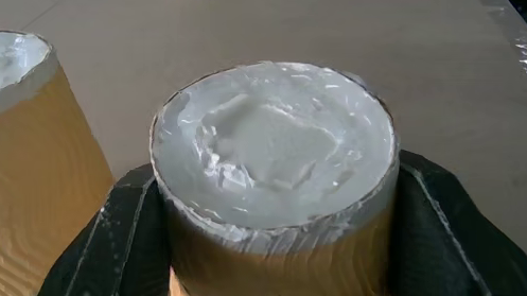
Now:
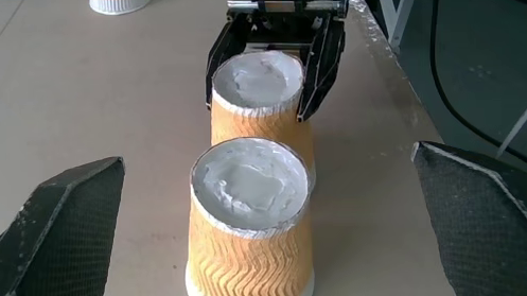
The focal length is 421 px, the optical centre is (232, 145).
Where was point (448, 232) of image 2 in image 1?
on the gripper
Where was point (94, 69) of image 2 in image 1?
[143, 37]
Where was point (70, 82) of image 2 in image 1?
[111, 46]
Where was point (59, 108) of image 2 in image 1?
[87, 70]
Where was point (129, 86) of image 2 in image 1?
[176, 56]
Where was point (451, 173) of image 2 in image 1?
on the gripper
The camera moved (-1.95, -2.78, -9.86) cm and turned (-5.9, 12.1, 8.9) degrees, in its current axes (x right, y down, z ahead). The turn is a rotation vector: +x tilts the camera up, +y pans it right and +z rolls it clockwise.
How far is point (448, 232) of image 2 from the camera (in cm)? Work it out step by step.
Same point in image 1: it moves with the camera, so can't triangulate
Depth ≈ 8.8 cm
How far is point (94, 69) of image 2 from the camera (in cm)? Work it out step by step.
Same point in image 1: (143, 37)
Lens distortion: small
Without the rotation = (143, 37) rotated by (5.9, -12.1, -8.9) degrees = (18, 3)
Disparity in x = 18 - 94 = -76 px
Pixels from centre = 18 - 232 = -214 px
Depth = (focal length · move right - pixels from centre · move ahead) / disparity = (421 · (-1.95) - (-214) · (-9.86)) / (-76) = (-820.95 - 2110.04) / (-76) = -2930.99 / (-76) = 38.6 cm
